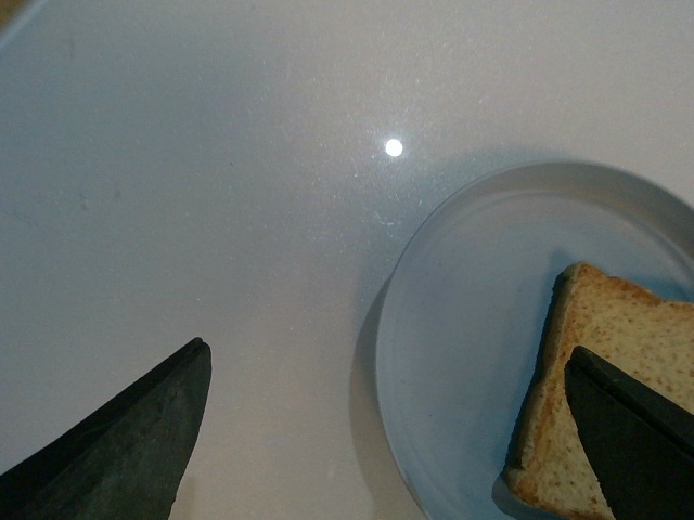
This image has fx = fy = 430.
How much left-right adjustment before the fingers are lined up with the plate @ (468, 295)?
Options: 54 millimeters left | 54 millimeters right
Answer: 54 millimeters right
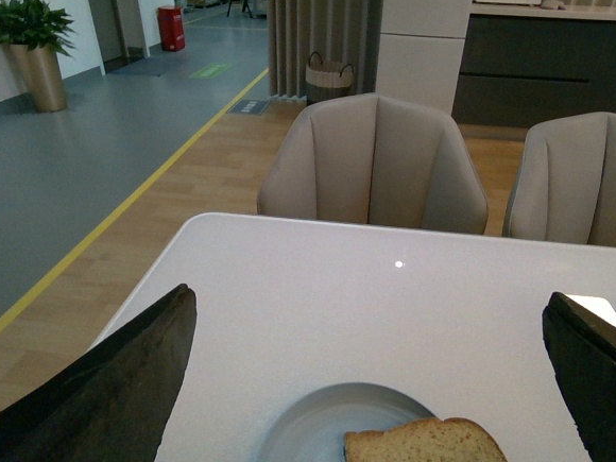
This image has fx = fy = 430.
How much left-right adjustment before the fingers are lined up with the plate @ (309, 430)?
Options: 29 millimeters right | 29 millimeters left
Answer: 29 millimeters left
